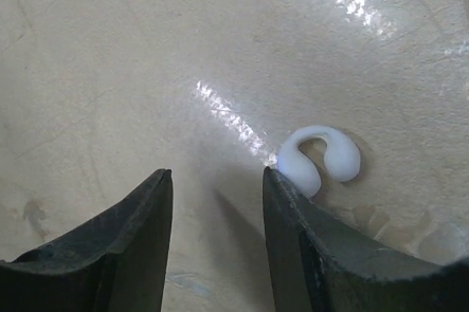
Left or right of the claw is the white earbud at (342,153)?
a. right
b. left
a
